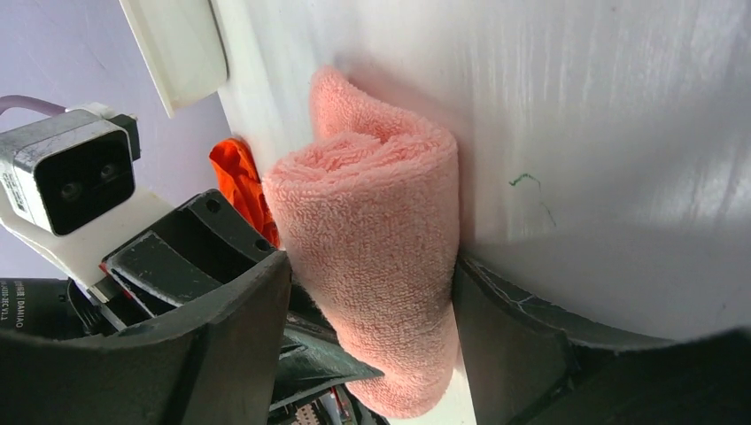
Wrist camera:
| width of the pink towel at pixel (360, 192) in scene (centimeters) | 6.1 |
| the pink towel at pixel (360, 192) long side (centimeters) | 13.7 |
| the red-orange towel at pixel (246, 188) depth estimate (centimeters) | 54.5 |
